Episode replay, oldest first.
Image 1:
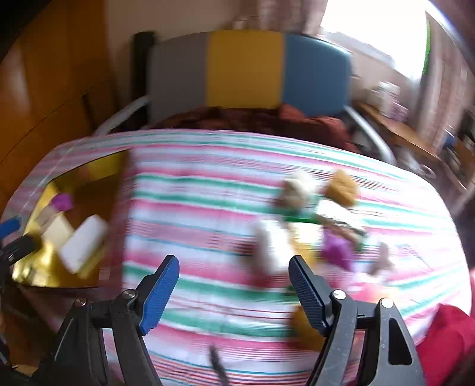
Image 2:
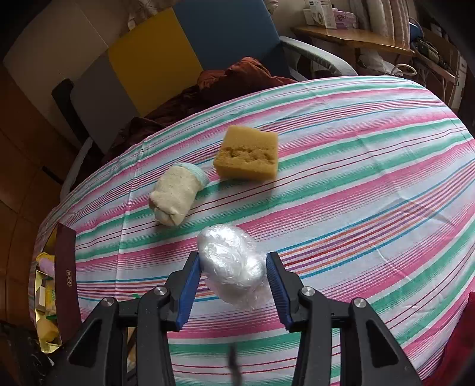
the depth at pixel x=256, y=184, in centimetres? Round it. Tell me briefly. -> About 21 cm.
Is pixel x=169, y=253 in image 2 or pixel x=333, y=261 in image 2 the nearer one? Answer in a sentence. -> The nearer one is pixel x=333, y=261 in image 2.
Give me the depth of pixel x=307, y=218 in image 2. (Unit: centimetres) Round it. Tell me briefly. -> 17 cm or so.
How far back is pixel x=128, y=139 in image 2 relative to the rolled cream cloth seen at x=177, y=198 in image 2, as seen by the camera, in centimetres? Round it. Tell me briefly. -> Roughly 36 cm.
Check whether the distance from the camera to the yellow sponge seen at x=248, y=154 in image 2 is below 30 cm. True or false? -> True.
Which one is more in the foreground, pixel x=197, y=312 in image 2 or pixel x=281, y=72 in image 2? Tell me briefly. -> pixel x=197, y=312 in image 2
